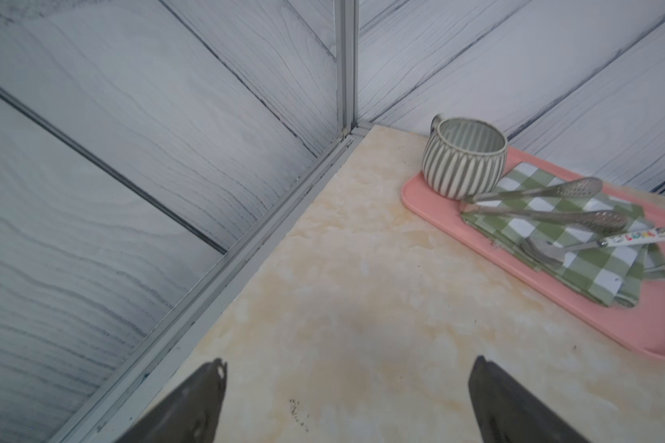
gap between jaw tips and the pink tray at pixel <653, 328>?
Approx. 0.330 m
does the white patterned ceramic bowl at pixel <465, 152> fall within 0.1 m of gripper tips
Reply YES or NO.
NO
